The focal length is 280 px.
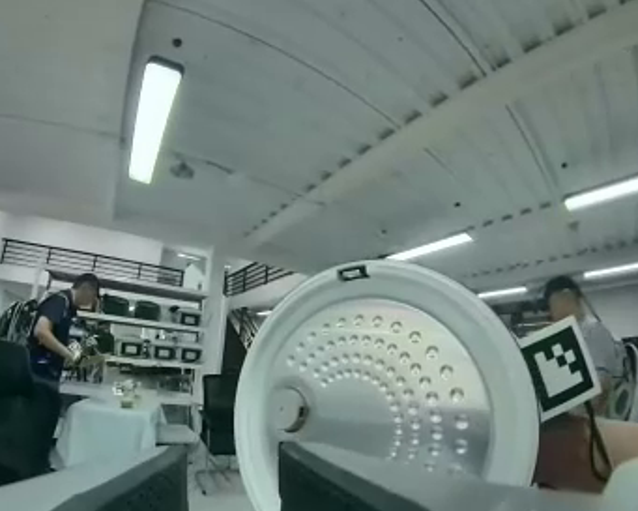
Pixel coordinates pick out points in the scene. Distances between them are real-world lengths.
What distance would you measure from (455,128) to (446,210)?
144.9 centimetres

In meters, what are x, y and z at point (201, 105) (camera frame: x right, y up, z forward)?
(-0.760, 1.089, 1.814)

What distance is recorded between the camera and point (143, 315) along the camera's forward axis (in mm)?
2493

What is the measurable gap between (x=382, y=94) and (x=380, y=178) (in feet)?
3.093

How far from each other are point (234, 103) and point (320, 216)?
1754 mm

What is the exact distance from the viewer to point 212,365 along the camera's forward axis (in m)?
2.883

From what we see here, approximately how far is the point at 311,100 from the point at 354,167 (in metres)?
0.745

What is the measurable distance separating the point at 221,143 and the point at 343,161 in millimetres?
1036

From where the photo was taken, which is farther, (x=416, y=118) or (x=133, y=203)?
(x=133, y=203)

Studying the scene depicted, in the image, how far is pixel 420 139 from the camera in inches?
82.12

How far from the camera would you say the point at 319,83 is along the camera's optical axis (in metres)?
1.782

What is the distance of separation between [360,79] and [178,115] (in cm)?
126.2

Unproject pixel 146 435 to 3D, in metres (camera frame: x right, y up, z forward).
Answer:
(-1.136, -1.228, 1.429)

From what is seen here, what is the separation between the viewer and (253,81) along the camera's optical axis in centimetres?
171.1

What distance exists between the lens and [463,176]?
2.679m

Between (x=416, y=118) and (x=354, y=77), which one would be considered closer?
(x=354, y=77)

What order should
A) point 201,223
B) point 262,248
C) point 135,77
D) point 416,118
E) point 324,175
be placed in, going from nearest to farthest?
point 135,77, point 416,118, point 324,175, point 201,223, point 262,248

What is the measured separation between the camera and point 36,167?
1868mm

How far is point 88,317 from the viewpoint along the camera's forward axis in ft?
6.920

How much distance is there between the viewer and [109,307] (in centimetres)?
228.0

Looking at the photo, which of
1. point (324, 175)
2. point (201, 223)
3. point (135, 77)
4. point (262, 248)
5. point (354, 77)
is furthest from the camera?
point (262, 248)

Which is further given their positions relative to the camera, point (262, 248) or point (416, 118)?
point (262, 248)

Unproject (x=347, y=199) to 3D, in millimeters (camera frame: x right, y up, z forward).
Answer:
(298, 586, 3071)
